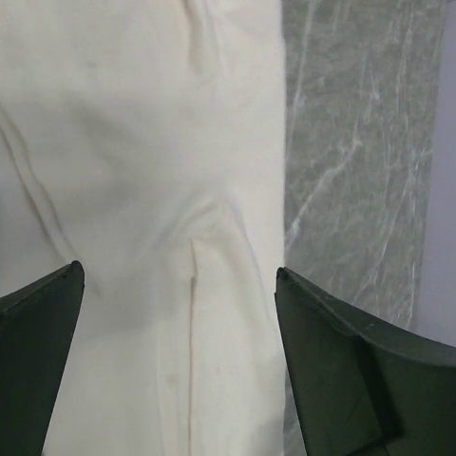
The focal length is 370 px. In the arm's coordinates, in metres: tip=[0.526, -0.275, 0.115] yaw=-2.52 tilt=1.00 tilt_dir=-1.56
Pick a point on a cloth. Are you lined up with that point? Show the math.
Cloth: pixel (121, 135)
Going straight down, the gripper lands at: (74, 243)
Offset right in the picture ≈ 0.031 m
Offset up in the picture ≈ 0.067 m
Picture right, in the arm's axes = (cos(yaw), sin(yaw)) = (cos(-2.52), sin(-2.52)) = (-0.813, -0.582)
Picture up, in the arm's axes = (-sin(yaw), cos(yaw)) = (0.582, -0.813)
Move = offset right × picture right + offset up × picture up = 0.031 × (-0.813, -0.582) + 0.067 × (0.582, -0.813) = (0.014, -0.073) m
Target = tip + move = (0.526, -0.275) + (0.014, -0.073) = (0.540, -0.348) m
Length of the move = √(0.014² + (-0.073)²) = 0.074 m
Lined up (within 0.02 m)? 0.074 ≥ 0.02, so no
